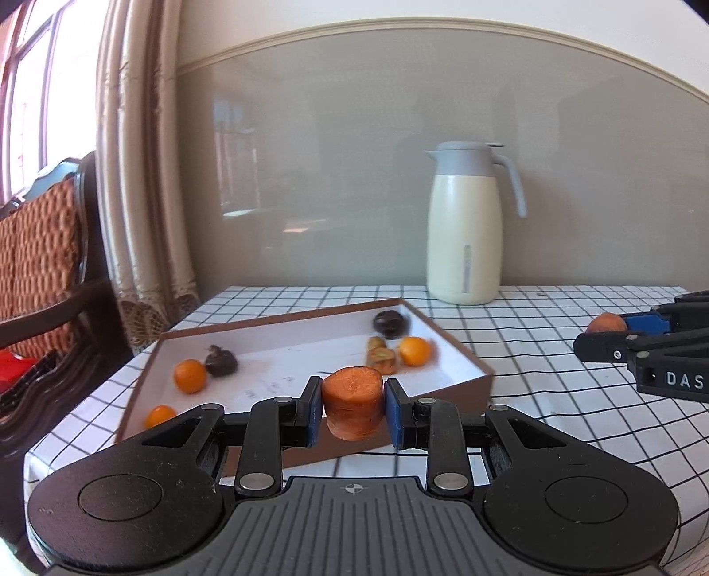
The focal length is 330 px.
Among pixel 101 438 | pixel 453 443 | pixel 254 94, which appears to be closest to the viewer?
pixel 453 443

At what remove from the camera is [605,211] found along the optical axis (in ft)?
1.829

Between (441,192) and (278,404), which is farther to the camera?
(441,192)

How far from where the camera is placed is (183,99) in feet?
1.977

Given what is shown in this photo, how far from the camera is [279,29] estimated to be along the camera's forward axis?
0.528m

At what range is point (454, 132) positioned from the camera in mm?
566

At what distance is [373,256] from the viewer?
676mm

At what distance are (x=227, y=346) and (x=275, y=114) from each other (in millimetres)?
493

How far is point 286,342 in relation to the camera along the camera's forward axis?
433 millimetres

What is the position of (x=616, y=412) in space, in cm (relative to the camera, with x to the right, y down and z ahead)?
(27.3, 11.1, 25.2)

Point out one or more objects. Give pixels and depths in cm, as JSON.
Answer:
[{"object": "cream jug", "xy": [465, 231], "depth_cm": 49.9}, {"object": "checked tablecloth", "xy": [531, 354], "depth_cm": 38.3}]

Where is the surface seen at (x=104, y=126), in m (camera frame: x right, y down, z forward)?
(-0.544, -0.390, 0.487)

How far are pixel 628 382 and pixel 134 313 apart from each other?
89.2 cm

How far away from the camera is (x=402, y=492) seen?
57mm

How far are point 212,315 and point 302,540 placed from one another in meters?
0.577

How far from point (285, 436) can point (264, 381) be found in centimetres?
27.7

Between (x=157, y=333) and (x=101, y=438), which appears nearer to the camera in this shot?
(x=101, y=438)

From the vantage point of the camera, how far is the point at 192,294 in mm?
698
